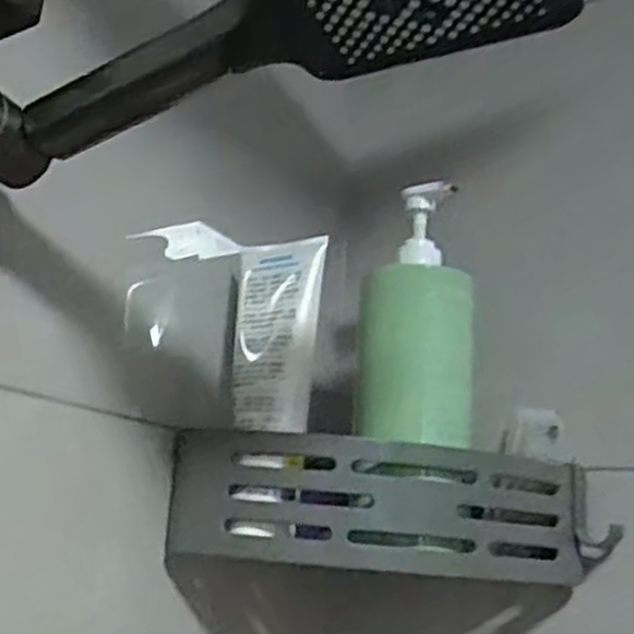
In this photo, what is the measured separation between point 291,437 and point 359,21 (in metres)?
0.291

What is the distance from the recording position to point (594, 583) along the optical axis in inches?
32.77

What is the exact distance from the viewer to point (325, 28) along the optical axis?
0.386 m

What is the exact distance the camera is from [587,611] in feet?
2.779

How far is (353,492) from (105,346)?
187mm

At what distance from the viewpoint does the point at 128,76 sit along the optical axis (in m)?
0.404

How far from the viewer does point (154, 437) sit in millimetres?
572

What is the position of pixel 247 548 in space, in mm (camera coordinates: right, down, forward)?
(-45, 147, 558)

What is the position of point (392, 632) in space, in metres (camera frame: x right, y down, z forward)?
(0.059, 0.248, 0.697)

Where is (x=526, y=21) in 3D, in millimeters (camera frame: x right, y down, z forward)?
(94, -133, 383)

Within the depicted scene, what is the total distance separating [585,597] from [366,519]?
38.5 centimetres

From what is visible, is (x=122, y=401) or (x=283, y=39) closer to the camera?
(x=283, y=39)

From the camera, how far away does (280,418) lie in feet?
1.903

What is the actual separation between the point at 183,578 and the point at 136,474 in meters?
0.083

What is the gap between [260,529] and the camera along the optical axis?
56.0 cm

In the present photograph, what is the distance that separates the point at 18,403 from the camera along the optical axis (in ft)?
1.787

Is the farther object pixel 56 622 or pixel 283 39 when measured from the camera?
pixel 56 622

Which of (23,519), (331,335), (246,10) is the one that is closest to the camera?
(246,10)

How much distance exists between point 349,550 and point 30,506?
0.205m

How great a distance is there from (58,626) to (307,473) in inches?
7.23

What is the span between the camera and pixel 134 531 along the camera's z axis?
569 millimetres

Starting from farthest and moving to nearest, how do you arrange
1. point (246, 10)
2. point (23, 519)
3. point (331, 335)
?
point (331, 335) → point (23, 519) → point (246, 10)

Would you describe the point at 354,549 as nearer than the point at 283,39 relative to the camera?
No
